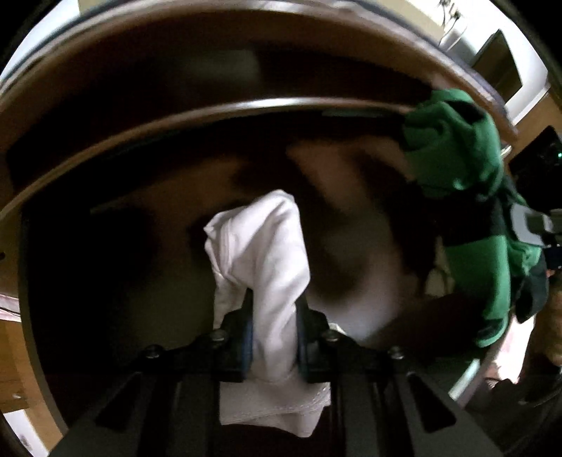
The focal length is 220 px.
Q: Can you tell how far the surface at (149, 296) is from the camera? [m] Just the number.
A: 0.138
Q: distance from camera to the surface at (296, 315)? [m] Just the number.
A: 0.094
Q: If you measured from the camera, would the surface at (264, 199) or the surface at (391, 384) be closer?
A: surface at (391, 384)
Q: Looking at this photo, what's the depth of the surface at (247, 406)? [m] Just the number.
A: 0.083
